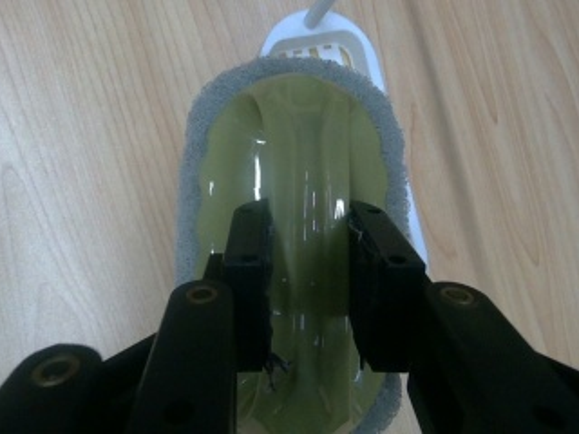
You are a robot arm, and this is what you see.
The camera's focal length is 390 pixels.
Order the point at (433,357) and the brush near (292,272) by distance to the camera: which is closest?
It's the point at (433,357).
Order the point at (38,201) and the point at (467,192) by distance to the camera: which is closest?
It's the point at (38,201).
Order the point at (218,324) and the point at (94,245) by distance to the camera: which is closest?
It's the point at (218,324).
Order the point at (113,42) and the point at (299,134) by distance to the camera: which is closest?
It's the point at (299,134).
Kindly provide the distance between the point at (113,42) and the point at (433,357). In inches, please.
approx 8 in
